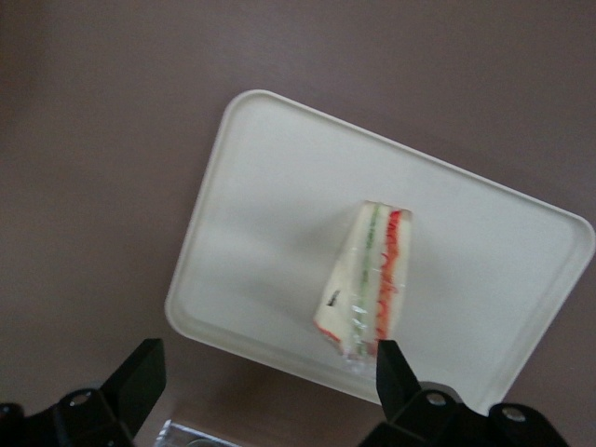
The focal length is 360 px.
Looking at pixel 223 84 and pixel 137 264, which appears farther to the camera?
pixel 137 264

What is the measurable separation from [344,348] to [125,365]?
0.753 feet

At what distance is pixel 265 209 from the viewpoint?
1.178 ft

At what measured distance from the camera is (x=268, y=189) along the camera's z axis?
0.35 m

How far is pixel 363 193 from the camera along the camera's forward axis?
1.152ft

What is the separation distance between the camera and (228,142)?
13.53 inches

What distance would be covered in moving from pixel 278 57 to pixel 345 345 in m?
0.27

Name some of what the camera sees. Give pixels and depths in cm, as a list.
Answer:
- sandwich (368, 279): 31.6 cm
- bare tray (269, 233): 36.5 cm

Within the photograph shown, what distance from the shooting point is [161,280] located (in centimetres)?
38.4

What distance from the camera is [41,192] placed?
0.37 m

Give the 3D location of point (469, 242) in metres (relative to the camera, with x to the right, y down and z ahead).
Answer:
(0.169, 0.014, 0.359)

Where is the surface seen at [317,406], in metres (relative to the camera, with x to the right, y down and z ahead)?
(0.019, 0.206, 0.415)

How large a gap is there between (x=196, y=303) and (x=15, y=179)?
22.1cm

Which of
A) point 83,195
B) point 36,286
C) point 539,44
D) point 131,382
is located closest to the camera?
point 131,382

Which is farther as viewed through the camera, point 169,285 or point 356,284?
point 169,285

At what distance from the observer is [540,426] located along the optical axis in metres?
0.09

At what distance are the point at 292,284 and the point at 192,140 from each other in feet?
0.58

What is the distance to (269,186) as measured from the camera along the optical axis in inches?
13.91
